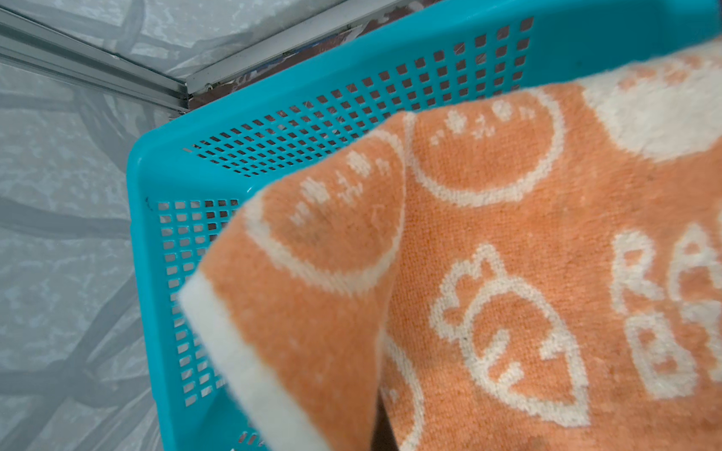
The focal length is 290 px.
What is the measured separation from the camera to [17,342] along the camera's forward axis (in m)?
0.24

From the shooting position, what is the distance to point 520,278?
10.0 cm

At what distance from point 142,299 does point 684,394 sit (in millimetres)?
313

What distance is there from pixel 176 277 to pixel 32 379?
0.495 feet

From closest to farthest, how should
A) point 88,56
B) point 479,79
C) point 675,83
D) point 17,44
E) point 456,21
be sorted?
point 675,83, point 456,21, point 479,79, point 17,44, point 88,56

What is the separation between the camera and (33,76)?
0.25 meters

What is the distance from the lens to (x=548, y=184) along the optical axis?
93 mm

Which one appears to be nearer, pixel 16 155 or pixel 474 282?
pixel 474 282

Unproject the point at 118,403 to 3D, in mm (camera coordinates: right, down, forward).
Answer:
(-258, 176, 301)

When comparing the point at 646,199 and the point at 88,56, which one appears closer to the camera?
the point at 646,199

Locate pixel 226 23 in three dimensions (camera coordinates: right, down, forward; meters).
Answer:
(-0.140, -0.197, 0.286)

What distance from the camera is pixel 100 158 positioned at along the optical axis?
0.30 m

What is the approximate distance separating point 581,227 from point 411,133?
0.06 m

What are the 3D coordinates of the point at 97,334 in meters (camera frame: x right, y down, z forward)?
(-0.272, 0.105, 0.288)

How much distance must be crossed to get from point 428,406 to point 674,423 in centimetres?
7.4

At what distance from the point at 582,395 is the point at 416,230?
73mm

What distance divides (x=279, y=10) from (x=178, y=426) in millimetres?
368

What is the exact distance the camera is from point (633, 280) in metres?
0.10

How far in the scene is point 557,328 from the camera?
3.92 inches

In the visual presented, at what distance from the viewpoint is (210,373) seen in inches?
10.41

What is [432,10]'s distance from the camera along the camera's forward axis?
142 mm

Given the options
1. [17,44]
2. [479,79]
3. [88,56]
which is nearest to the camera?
[479,79]
